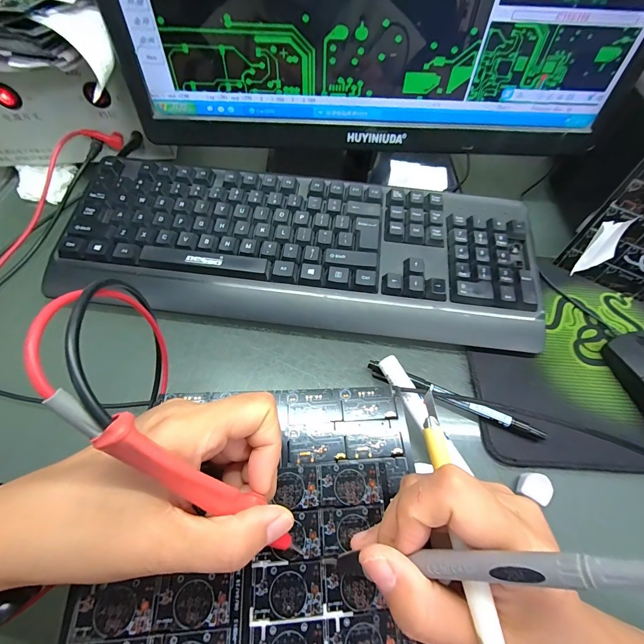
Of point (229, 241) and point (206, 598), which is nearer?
point (206, 598)

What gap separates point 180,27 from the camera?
0.266m

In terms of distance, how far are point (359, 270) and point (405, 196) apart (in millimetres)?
101

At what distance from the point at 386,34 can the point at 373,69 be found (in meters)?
0.024

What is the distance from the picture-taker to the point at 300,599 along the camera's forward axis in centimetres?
16.9

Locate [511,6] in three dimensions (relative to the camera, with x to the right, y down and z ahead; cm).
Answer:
(14.4, -23.9, 25.0)

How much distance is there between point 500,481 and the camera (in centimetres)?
23.6

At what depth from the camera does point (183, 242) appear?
0.988ft

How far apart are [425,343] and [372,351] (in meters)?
0.049

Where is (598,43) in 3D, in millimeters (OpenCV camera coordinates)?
(225, -225, 267)

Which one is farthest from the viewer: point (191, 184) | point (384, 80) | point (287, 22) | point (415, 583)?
point (191, 184)

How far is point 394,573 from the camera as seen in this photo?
5.13 inches

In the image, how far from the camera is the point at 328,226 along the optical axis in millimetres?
310

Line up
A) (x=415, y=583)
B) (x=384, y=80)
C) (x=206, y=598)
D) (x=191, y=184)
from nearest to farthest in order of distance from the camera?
(x=415, y=583) < (x=206, y=598) < (x=384, y=80) < (x=191, y=184)

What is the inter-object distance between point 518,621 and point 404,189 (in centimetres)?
32.3

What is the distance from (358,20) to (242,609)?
39.7cm

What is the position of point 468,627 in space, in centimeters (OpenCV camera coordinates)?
(5.8, 12.0, 12.7)

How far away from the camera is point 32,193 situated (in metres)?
0.359

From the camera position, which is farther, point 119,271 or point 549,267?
point 549,267

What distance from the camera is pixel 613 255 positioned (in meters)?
0.307

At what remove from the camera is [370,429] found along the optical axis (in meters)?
0.220

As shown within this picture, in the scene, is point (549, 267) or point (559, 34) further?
point (549, 267)

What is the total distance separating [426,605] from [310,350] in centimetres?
19.0
